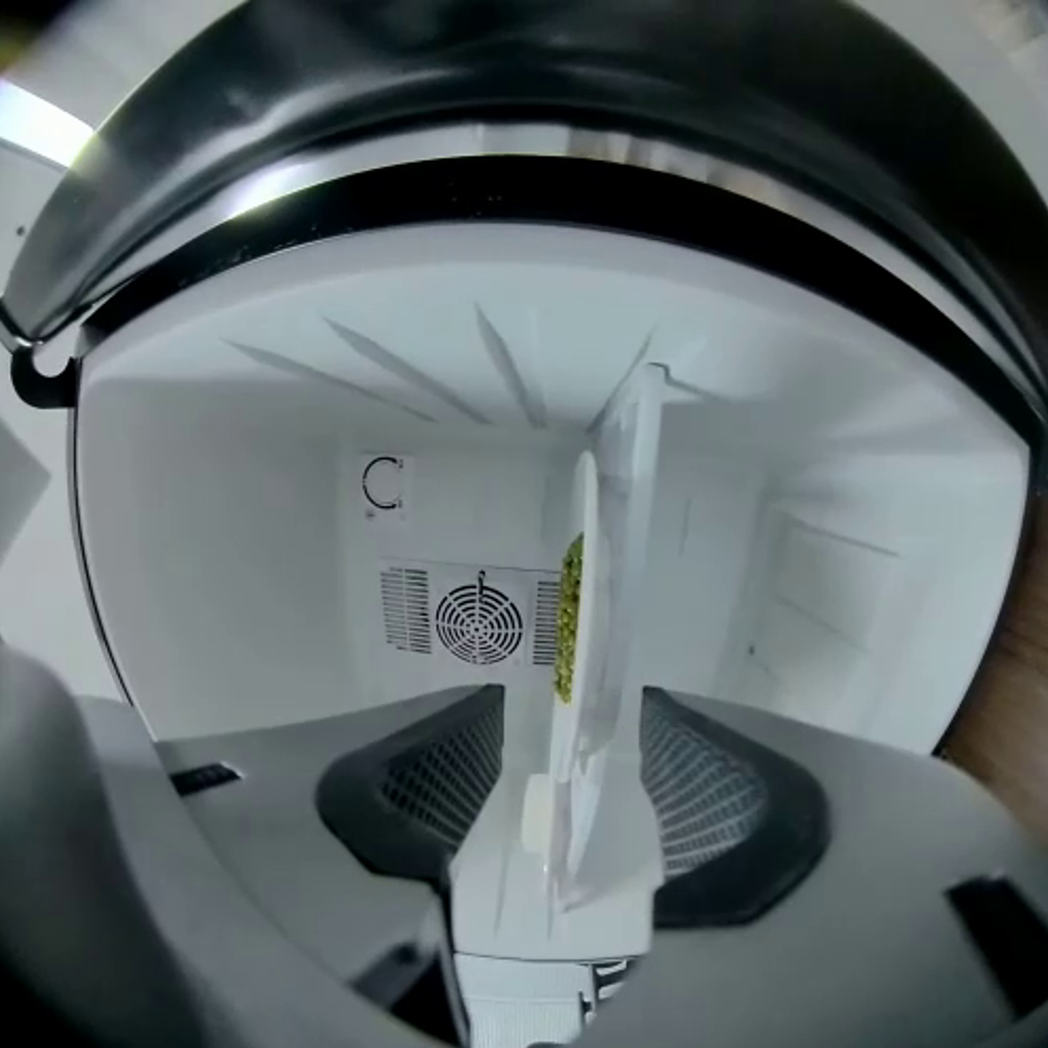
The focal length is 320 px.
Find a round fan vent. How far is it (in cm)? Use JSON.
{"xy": [479, 625], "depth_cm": 28.0}
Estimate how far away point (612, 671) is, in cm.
11.6
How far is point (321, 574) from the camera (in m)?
0.24
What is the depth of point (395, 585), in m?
0.27
